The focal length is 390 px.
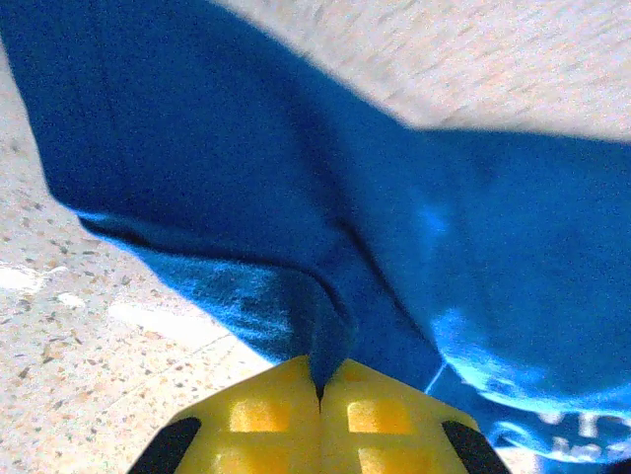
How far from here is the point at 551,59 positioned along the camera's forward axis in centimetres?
15.5

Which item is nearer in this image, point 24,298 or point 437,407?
point 437,407

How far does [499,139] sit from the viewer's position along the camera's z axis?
15.8 centimetres

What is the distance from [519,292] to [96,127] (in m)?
0.18

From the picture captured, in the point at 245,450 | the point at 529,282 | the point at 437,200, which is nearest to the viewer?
the point at 245,450

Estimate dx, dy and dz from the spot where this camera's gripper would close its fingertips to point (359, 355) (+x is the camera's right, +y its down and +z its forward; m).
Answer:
(0.018, 0.017, 0.071)

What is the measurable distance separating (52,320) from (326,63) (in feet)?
0.42

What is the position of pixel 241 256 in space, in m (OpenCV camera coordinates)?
(-0.027, 0.007, 0.137)

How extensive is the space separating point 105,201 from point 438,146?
0.12 m

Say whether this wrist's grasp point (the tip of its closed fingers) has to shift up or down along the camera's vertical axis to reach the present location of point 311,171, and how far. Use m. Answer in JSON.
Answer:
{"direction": "up", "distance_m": 0.058}

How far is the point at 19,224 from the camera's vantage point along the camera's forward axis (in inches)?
4.60

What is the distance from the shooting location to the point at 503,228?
16.7 centimetres

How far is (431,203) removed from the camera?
152 mm

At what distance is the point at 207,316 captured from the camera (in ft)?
0.48

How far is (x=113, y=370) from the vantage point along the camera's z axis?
14.2 cm

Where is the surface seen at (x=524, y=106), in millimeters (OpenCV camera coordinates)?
(87, -54, 159)

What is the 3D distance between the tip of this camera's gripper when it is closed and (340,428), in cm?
3.2

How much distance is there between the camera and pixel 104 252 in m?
0.13

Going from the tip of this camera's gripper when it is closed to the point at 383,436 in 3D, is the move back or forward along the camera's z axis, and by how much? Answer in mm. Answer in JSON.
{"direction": "back", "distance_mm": 35}

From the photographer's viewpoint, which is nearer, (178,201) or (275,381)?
(275,381)

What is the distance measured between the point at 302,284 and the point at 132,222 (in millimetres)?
62

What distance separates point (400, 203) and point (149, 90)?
0.10m

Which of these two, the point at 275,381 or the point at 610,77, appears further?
the point at 610,77

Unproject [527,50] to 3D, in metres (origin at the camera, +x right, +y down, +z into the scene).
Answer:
(0.084, -0.074, 0.151)

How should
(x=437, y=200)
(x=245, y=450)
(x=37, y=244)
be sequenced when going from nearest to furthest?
(x=245, y=450)
(x=37, y=244)
(x=437, y=200)

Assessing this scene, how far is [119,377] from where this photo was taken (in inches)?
5.68

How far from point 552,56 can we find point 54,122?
0.18 m
